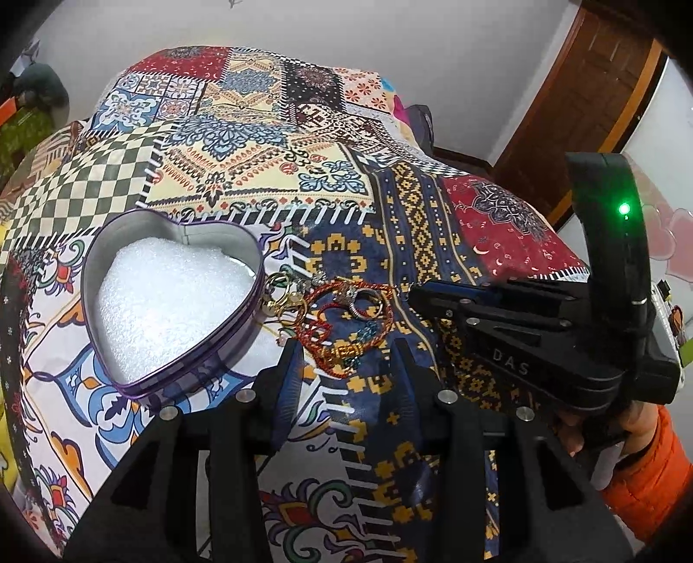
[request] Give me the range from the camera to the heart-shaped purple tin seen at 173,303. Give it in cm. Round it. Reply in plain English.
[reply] The heart-shaped purple tin seen at 173,303 lies at roughly 10 cm from the camera.
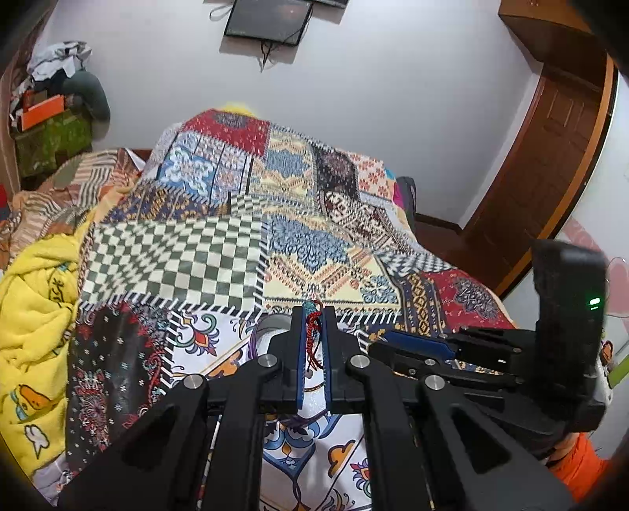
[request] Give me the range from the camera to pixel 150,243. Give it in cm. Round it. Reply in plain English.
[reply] Pixel 150,243 lies at roughly 25 cm from the camera.
